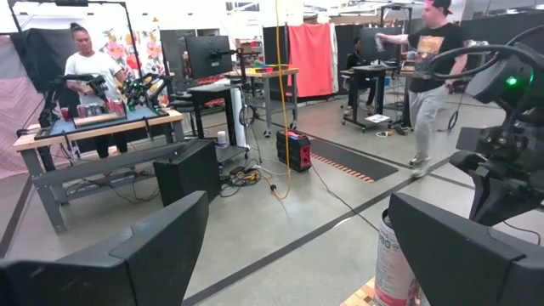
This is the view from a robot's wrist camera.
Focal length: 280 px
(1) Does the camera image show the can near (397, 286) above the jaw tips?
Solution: No
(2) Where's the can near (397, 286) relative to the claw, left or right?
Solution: Right
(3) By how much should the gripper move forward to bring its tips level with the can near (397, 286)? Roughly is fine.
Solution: Roughly 7 in
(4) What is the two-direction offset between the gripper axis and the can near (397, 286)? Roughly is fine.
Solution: 6 in right, 9 in down
